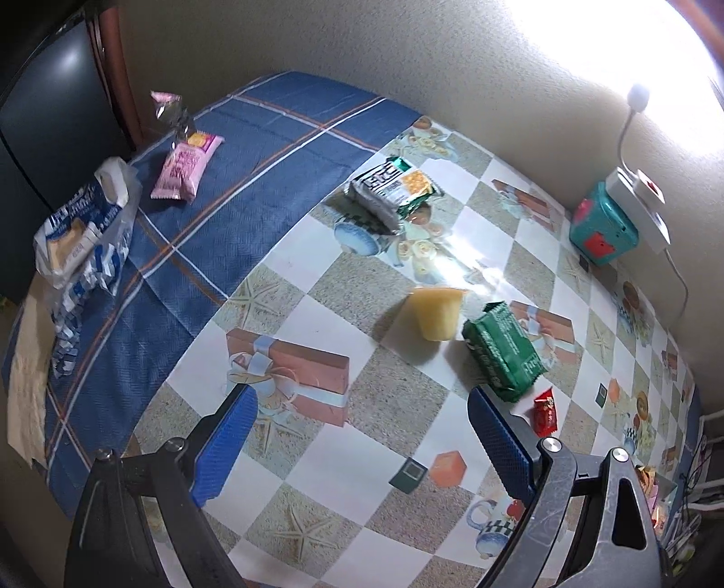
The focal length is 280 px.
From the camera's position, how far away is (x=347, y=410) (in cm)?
18.5

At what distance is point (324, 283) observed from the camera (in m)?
0.216

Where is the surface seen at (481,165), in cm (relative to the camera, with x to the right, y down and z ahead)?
(15.9, -19.0, 30.5)

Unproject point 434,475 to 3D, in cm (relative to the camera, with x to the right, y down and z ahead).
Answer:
(5.4, 12.1, 17.5)

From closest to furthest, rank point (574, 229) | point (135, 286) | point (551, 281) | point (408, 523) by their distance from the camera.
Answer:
point (408, 523)
point (135, 286)
point (551, 281)
point (574, 229)

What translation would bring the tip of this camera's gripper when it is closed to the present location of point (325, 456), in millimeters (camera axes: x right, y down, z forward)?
(-24, 65, 41)

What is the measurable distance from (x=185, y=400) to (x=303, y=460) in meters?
0.097

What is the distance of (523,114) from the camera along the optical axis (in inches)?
9.86

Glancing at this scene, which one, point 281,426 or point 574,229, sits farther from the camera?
point 574,229

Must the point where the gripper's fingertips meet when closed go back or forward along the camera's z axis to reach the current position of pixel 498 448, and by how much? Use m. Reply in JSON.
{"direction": "back", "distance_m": 0.052}

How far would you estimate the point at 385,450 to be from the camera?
17.8 cm

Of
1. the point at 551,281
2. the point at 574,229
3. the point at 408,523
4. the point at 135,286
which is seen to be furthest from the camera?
the point at 574,229

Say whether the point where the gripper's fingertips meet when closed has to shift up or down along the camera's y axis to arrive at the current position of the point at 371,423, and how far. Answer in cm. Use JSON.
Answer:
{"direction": "down", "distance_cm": 4.4}

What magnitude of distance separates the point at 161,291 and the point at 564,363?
0.381 metres

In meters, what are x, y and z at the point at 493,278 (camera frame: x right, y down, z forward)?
(0.127, -0.031, 0.243)

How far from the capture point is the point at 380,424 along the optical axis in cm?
18.4

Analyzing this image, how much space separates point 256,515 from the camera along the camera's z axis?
0.481 feet

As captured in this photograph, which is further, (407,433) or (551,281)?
(551,281)

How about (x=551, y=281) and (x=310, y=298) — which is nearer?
(x=310, y=298)

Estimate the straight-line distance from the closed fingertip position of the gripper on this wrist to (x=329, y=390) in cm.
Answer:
6.5

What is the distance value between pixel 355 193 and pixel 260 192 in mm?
93

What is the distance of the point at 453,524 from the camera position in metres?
0.161

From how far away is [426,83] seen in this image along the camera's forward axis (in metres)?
0.291

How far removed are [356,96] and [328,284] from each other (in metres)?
0.330

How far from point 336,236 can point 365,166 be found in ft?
0.333

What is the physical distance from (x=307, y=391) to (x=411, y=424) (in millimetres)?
78

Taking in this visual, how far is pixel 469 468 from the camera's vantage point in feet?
0.589
